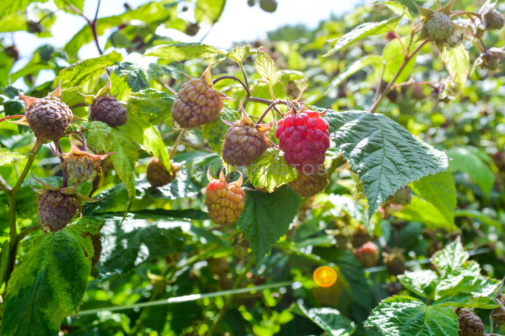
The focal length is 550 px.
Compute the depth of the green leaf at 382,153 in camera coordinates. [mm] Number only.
195

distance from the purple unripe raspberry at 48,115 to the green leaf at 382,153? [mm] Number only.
115

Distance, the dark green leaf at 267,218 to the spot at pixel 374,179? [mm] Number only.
82

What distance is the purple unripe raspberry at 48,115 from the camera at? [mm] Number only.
183

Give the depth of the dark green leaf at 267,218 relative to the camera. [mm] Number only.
255

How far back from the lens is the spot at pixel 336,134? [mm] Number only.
196

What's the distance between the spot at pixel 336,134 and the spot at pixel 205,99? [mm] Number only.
49

